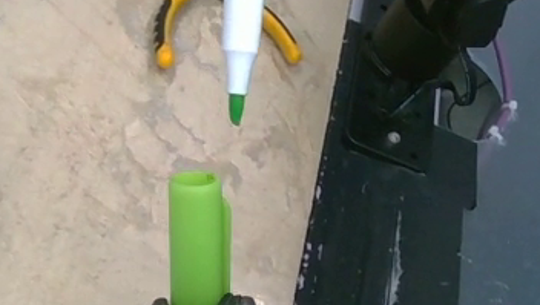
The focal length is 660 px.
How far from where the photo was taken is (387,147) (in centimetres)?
48.4

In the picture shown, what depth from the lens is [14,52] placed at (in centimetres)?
41.9

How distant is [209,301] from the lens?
0.446 ft

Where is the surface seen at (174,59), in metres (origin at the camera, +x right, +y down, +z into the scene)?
(-0.066, -0.063, 0.450)

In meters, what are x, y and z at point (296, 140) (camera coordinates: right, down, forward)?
(0.018, -0.008, 0.470)

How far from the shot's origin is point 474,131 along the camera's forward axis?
21.09 inches

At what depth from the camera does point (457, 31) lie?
1.479 feet

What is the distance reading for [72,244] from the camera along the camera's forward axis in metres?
0.367

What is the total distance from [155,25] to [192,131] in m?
0.081

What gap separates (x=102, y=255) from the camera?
370mm

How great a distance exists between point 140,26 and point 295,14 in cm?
13.3

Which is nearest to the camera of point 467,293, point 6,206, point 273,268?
point 6,206

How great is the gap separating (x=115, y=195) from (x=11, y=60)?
0.367 ft

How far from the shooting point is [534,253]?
0.490 metres

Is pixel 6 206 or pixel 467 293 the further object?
pixel 467 293

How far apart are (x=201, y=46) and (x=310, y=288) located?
0.631 ft

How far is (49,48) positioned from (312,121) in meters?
0.188

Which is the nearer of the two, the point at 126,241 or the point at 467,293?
the point at 126,241

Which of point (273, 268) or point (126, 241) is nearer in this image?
point (126, 241)

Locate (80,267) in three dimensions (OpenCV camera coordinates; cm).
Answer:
(-10.6, 6.5, 36.1)

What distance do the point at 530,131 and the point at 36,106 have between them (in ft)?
1.297

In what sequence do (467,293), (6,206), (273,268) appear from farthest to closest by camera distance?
(467,293) > (273,268) > (6,206)

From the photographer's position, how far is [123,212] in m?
0.389
